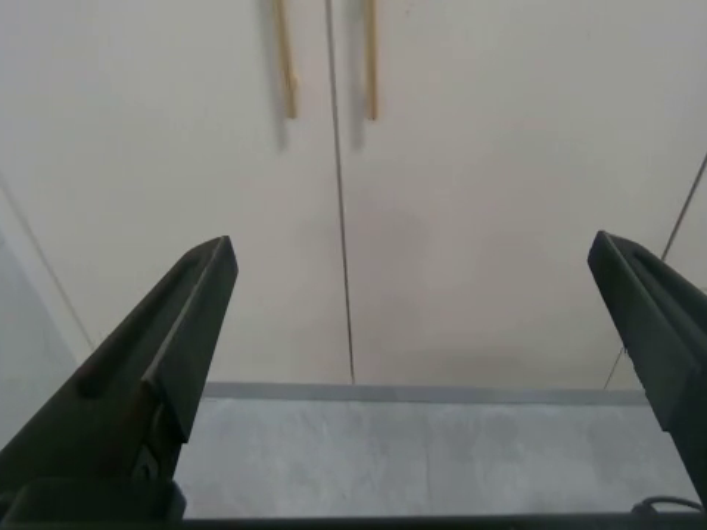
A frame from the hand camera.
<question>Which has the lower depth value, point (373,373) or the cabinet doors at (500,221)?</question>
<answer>cabinet doors at (500,221)</answer>
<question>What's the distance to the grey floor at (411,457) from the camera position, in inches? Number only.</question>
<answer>30.2</answer>
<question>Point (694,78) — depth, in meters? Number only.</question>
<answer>0.435</answer>
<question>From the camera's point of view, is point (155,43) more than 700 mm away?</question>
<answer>No.</answer>
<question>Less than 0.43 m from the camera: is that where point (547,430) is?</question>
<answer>No.</answer>
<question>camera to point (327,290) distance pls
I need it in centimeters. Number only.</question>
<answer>61.5</answer>
